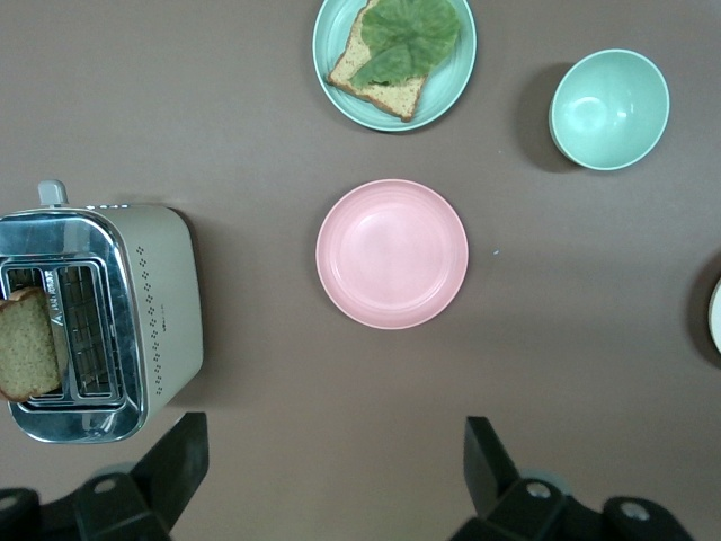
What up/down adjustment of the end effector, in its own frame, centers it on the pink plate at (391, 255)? Move the gripper 2.0in up.
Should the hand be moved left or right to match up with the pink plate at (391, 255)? Confirmed: right.
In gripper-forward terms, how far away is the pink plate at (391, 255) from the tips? 17.2in in the pointing direction.
